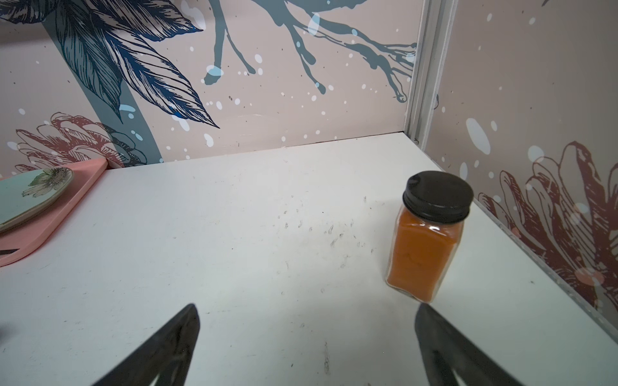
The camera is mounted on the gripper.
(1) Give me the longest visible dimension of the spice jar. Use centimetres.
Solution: Around 10.8 cm, longest side.
